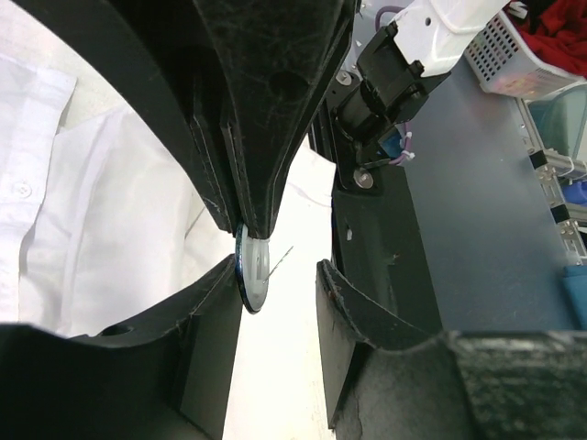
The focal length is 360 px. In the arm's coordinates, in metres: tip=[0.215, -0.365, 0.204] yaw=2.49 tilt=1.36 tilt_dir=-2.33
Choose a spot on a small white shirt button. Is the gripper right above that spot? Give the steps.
Small white shirt button: pixel (21, 188)
Spot straight below the gripper: (275, 268)
Offset right in the picture ~ -0.142 m
Offset up in the picture ~ 0.093 m
Picture right, in the arm's axes = (cos(yaw), sin(yaw)) = (cos(2.49), sin(2.49)) = (-0.795, 0.606)
Picture up, in the arm's axes = (-sin(yaw), cos(yaw)) = (-0.606, -0.795)
Move = offset right * picture right + offset up * picture up = -0.142 * (-0.795, 0.606) + 0.093 * (-0.606, -0.795) = (0.057, -0.160) m
New position = tip + move = (0.215, -0.365) + (0.057, -0.160) = (0.272, -0.525) m
Distance to move = sqrt(0.057**2 + (-0.160)**2) = 0.170 m
Lined up (within 0.02 m)? 0.170 >= 0.02, so no
